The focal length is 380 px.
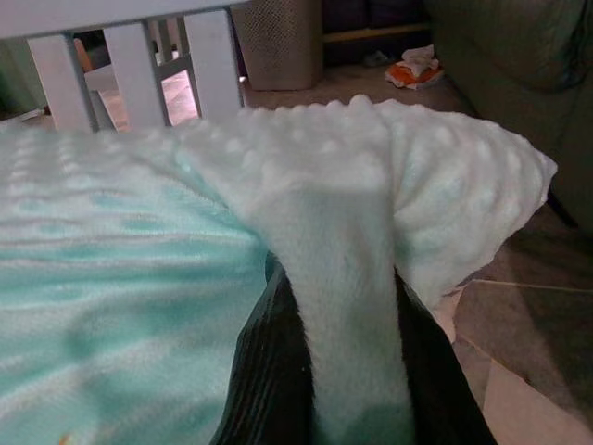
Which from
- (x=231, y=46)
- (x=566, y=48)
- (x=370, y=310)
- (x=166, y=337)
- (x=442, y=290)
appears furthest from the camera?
(x=566, y=48)

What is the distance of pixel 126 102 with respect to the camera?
425mm

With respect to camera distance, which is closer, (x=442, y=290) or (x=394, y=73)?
(x=442, y=290)

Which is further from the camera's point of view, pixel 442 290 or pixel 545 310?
pixel 545 310

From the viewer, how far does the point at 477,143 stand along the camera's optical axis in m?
0.15

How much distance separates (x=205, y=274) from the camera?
10.5 centimetres

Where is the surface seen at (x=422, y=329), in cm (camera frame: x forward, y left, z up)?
(6.4, -2.1, -1.9)

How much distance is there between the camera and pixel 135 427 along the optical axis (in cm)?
8.2

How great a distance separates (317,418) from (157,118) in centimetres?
42.4

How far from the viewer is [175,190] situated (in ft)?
0.39

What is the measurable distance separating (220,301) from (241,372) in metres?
0.04

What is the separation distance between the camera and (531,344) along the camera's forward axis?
55.8cm

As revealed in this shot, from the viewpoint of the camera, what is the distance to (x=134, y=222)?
11.8 centimetres

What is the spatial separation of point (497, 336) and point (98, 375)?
24.12 inches

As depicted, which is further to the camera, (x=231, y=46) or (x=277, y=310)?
(x=231, y=46)

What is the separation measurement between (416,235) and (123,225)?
0.306 feet

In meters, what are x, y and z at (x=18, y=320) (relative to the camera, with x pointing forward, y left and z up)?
(0.097, 0.072, -0.026)

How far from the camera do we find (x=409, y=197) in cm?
12.3

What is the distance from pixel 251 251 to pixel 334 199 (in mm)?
38

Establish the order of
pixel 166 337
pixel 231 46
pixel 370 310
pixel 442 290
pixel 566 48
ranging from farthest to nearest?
pixel 566 48 → pixel 231 46 → pixel 442 290 → pixel 166 337 → pixel 370 310

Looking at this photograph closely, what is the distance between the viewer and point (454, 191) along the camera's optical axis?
0.13m

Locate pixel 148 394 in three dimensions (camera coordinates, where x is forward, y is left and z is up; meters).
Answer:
(0.087, 0.035, -0.040)
